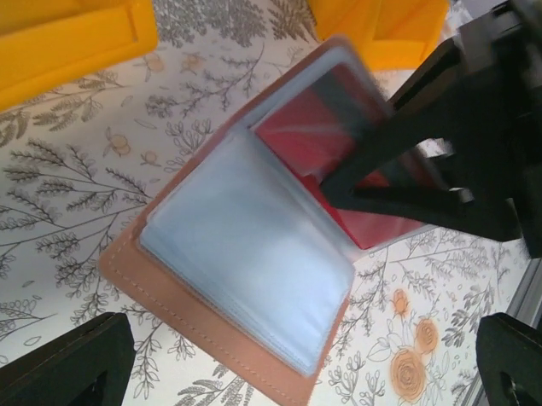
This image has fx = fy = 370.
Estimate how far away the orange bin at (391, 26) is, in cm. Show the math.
Physical size: about 12.9 cm
Opposite edges: (317, 33), (440, 33)
Apparent size = 440 - 317 = 123 px
Distance from the camera = focal length * physical size / apparent size = 370 * 12.9 / 123 = 38.8 cm
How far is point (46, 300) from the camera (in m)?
0.182
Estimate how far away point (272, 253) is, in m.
0.162
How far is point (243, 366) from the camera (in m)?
0.148
